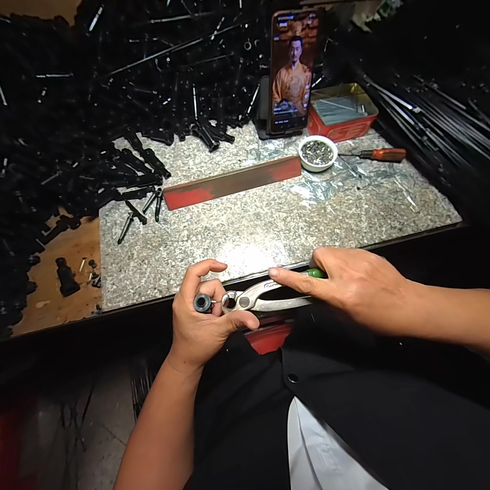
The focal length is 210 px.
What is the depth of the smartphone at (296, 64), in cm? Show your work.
Edges: (295, 10), (290, 132)
True size across the line of sight ≈ 21.4 cm
Size in pixels = √((295 - 290)² + (132 - 10)²) = 122 px
Depth = focal length · true size / size in pixels = 210 · 21.4 / 122 = 36.8 cm
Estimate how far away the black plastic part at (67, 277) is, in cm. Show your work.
Edges: (56, 258), (72, 294)
True size across the line of sight ≈ 6.5 cm
Size in pixels = √((72 - 56)² + (294 - 258)²) = 39 px
Depth = focal length · true size / size in pixels = 210 · 6.5 / 39 = 35.0 cm
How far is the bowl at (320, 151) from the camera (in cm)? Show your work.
Edges: (298, 153), (338, 153)
True size across the line of sight ≈ 7.8 cm
Size in pixels = 338 - 298 = 40 px
Depth = focal length · true size / size in pixels = 210 · 7.8 / 40 = 41.0 cm
